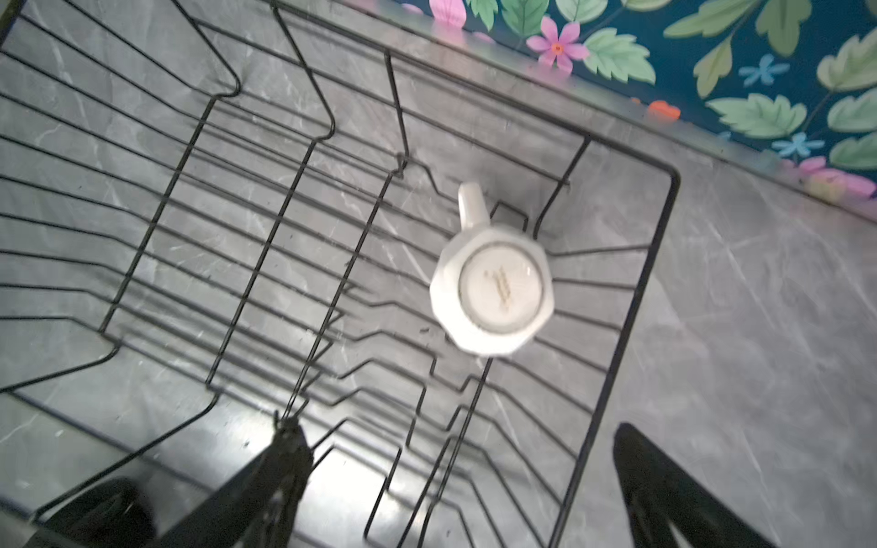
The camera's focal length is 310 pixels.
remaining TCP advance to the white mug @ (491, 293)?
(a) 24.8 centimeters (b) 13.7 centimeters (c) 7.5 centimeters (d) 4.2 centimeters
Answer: (c) 7.5 centimeters
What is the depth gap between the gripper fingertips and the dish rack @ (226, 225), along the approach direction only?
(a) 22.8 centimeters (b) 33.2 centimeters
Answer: (a) 22.8 centimeters
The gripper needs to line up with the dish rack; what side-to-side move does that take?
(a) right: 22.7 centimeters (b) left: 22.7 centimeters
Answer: (b) left: 22.7 centimeters
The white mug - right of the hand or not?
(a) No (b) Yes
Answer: (b) Yes
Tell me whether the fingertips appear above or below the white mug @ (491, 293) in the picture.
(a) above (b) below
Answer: (b) below
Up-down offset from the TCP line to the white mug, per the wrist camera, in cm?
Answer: Up: 0.2 centimeters
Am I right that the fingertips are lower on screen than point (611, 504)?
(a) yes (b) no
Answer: (b) no
